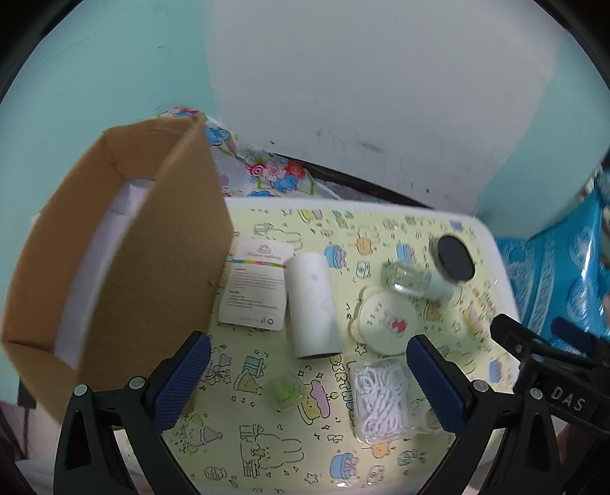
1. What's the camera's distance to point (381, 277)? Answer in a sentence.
The distance from the camera to point (381, 277) comes out to 0.285 m.
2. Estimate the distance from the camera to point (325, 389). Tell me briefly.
Point (325, 389) sits 0.218 m from the camera.
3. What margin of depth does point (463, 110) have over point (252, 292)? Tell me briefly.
The range offset of point (463, 110) beyond point (252, 292) is 0.047 m.
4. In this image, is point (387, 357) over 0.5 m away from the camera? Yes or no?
no
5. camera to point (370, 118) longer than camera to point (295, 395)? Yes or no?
yes
